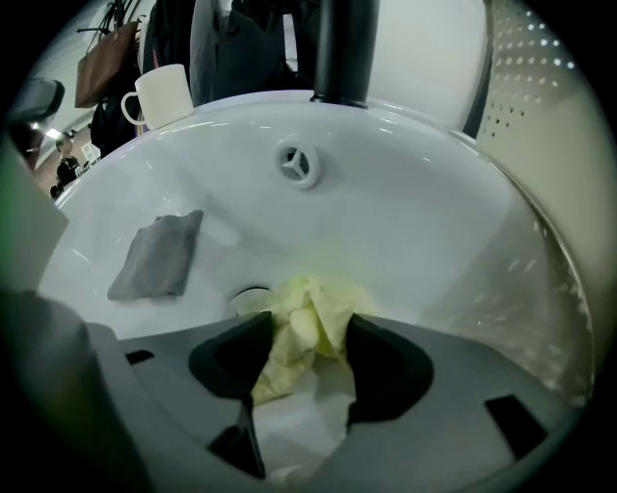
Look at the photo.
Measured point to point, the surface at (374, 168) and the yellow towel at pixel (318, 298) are 3.5in apart.
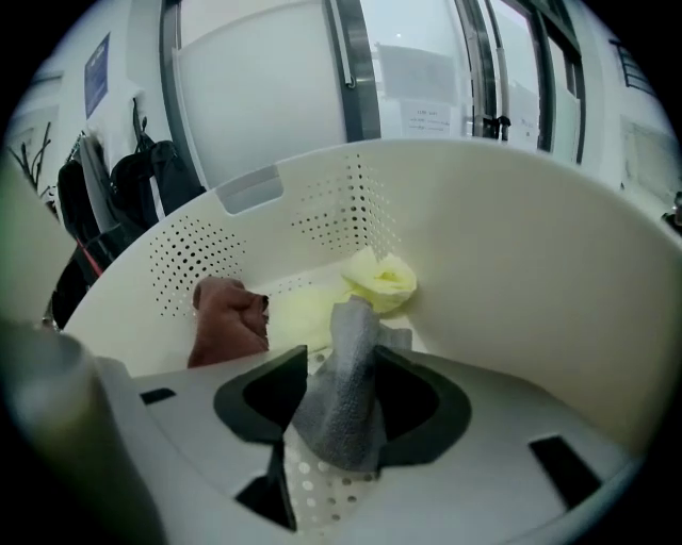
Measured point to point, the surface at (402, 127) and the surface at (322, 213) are 34.5in apart.
